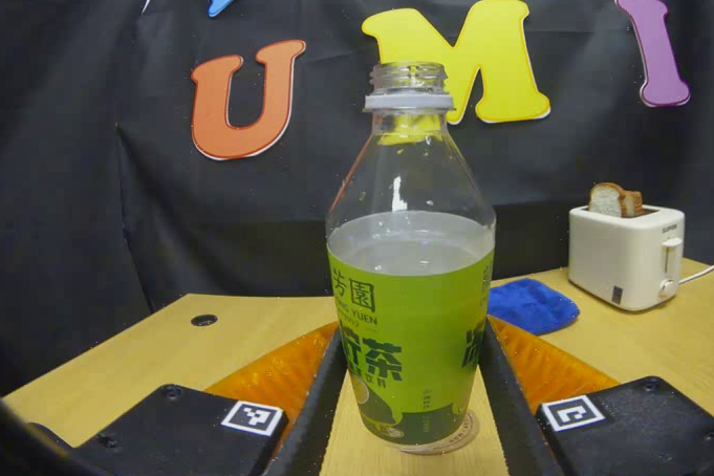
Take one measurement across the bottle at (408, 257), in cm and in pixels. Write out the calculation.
Real size ≈ 4.9 cm
Endpoints: (329, 257), (492, 257)
Size in pixels = 492 - 329 = 163 px
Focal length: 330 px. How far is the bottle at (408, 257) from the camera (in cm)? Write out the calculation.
Depth = focal length × real size / size in pixels = 330 × 4.9 / 163 = 9.9 cm
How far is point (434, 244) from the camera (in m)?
0.090
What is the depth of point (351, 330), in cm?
10.0
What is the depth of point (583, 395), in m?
0.063
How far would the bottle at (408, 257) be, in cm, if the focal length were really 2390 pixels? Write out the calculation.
Depth = focal length × real size / size in pixels = 2390 × 4.9 / 163 = 71.8 cm
